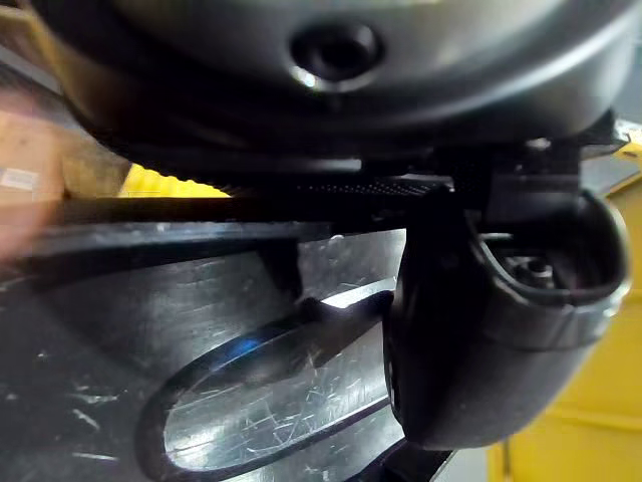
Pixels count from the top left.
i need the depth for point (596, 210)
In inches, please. 2
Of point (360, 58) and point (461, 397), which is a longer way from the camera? point (461, 397)
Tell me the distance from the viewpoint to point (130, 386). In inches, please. 3
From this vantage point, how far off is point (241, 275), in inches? 3
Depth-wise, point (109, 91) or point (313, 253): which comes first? point (109, 91)
